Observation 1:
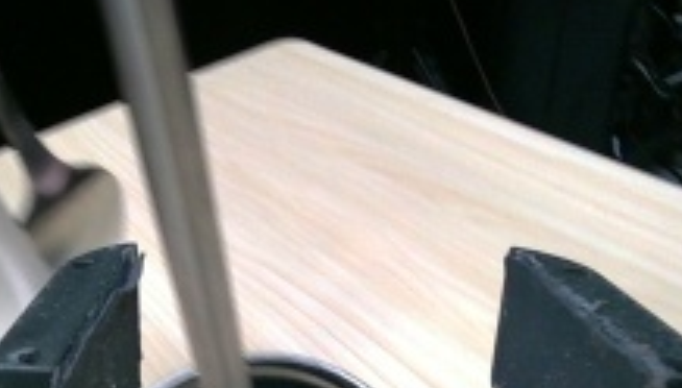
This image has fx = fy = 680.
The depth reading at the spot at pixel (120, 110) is 0.57 m.
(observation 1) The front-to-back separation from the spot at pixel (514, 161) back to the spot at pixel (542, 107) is 1.04 m.
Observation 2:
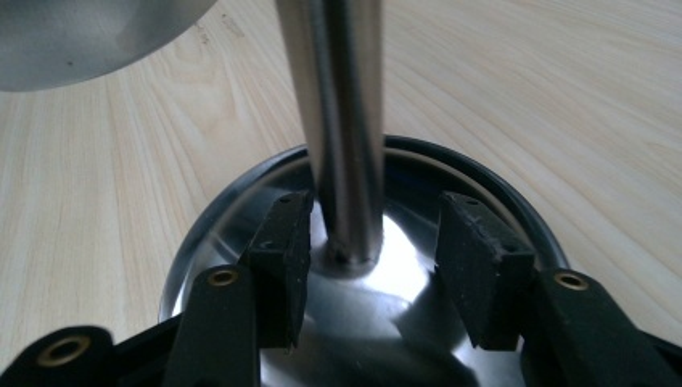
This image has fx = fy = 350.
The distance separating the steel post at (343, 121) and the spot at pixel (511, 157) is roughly 0.12 m.
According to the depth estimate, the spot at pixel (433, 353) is 0.09 m from the camera.
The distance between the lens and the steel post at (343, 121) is 0.07 m.
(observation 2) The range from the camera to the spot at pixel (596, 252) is 0.13 m.
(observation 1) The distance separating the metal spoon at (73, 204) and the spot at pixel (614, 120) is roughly 1.43 m.
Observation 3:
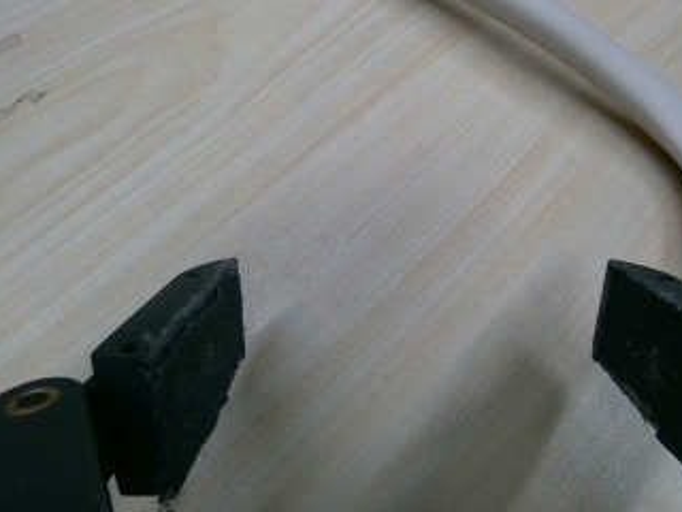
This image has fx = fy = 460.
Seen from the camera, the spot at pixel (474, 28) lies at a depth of 0.16 m.
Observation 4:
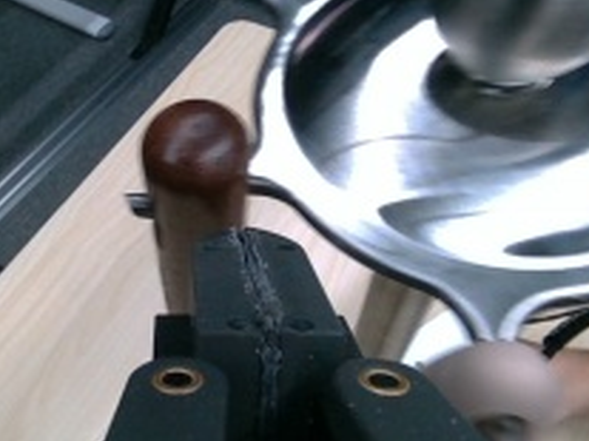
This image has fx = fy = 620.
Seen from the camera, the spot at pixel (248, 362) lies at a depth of 0.08 m.
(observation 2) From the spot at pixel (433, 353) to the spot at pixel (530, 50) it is 0.21 m.
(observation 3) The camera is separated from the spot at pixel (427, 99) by 0.14 m.
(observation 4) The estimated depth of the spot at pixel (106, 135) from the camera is 1.51 m.
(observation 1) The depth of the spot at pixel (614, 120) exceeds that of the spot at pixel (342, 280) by 1.10 m.
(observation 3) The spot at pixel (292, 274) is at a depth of 0.12 m.
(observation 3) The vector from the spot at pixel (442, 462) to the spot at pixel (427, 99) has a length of 0.10 m.
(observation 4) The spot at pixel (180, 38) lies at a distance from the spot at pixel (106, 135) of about 0.39 m.
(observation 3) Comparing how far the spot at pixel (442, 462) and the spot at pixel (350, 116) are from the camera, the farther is the spot at pixel (350, 116).
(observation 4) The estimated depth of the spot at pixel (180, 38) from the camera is 1.71 m.
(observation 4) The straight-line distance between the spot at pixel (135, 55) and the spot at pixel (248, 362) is 1.69 m.
